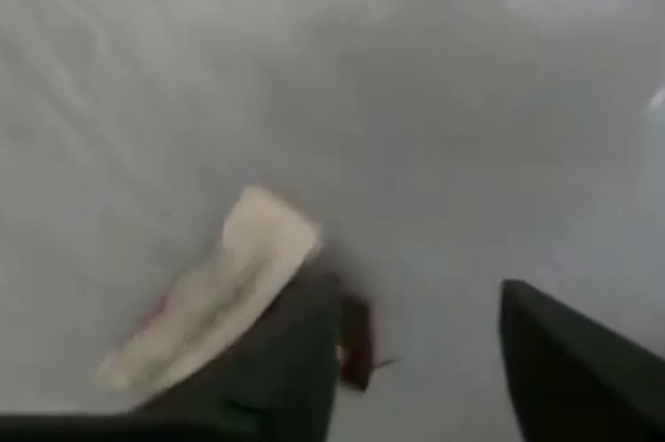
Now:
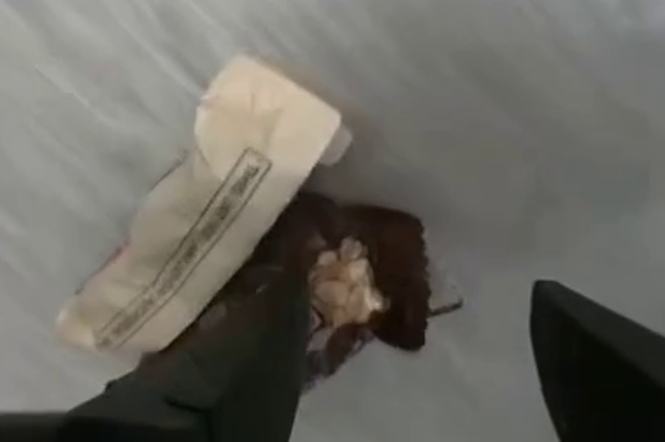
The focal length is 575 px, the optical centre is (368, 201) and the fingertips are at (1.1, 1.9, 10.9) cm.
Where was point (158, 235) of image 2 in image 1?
[189, 305]
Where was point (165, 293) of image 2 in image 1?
[190, 346]
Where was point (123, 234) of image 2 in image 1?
[157, 307]
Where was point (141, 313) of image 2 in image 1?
[169, 361]
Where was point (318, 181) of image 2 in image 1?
[298, 272]
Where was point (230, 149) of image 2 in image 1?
[248, 246]
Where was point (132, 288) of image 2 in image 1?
[163, 344]
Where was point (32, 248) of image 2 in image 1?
[80, 321]
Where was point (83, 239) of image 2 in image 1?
[122, 315]
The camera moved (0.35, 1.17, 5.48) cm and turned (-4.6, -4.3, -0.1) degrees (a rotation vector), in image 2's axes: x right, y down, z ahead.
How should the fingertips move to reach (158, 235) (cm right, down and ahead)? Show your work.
Match in image 1: (189, 305)
Lens distortion: small
With the camera's turn undone = (189, 305) rotated by (4.6, 4.3, 0.1) degrees = (237, 256)
Disparity in x = 237 - 158 = 79 px
Pixels from centre = 237 - 368 = -131 px
Depth = (focal length × move right - pixels from centre × move ahead) / disparity = (575 × 0.35 - (-131) × 5.48) / 79 = (201.25 - (-717.88)) / 79 = 919.13 / 79 = 11.6 cm
Right of the camera = (x - centre x) × depth / focal length = (158 - 368) × 11.6 / 575 = -4.2 cm
Down from the camera = (y - centre y) × depth / focal length = (235 - 201) × 11.6 / 575 = 0.7 cm
From the fingertips = (right, down, depth) - fingertips = (-4.2, 0.7, 11.6) - (1.1, 1.9, 10.9) = (-5.3, -1.2, 0.7) cm
If I closed now, would that point be between the fingertips? no
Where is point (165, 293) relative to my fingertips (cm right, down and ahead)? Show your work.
Match in image 1: (190, 346)
Lens distortion: small
With the camera's turn undone = (190, 346) rotated by (4.6, 4.3, 0.1) degrees = (239, 295)
Disparity in x = 239 - 165 = 74 px
Pixels from centre = 239 - 368 = -129 px
Depth = (focal length × move right - pixels from centre × move ahead) / disparity = (575 × 0.35 - (-129) × 5.48) / 74 = (201.25 - (-706.92)) / 74 = 908.17 / 74 = 12.3 cm
Right of the camera = (x - centre x) × depth / focal length = (165 - 368) × 12.3 / 575 = -4.3 cm
Down from the camera = (y - centre y) × depth / focal length = (293 - 201) × 12.3 / 575 = 2.0 cm
From the fingertips = (right, down, depth) - fingertips = (-4.3, 2.0, 12.3) - (1.1, 1.9, 10.9) = (-5.4, 0.1, 1.4) cm
If I closed now, would that point be between the fingertips? no
